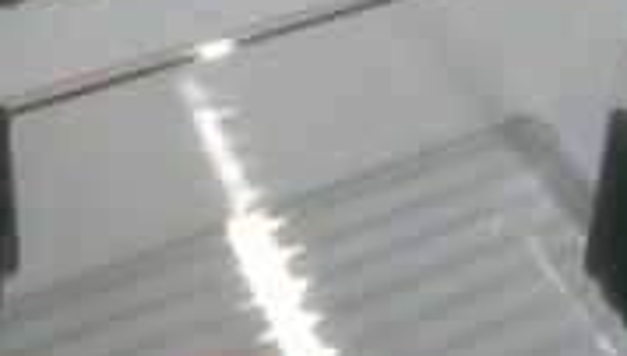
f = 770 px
[INFO] point 89,185 depth (from camera): 0.22 m
[INFO] point 199,156 depth (from camera): 0.23 m
[INFO] point 339,79 camera distance: 0.25 m
[INFO] point 336,47 range from camera: 0.26 m
[INFO] point 68,244 distance to camera: 0.21 m
[INFO] point-to-point distance point 89,185–point 68,244: 0.02 m
[INFO] depth reading for point 184,216: 0.22 m
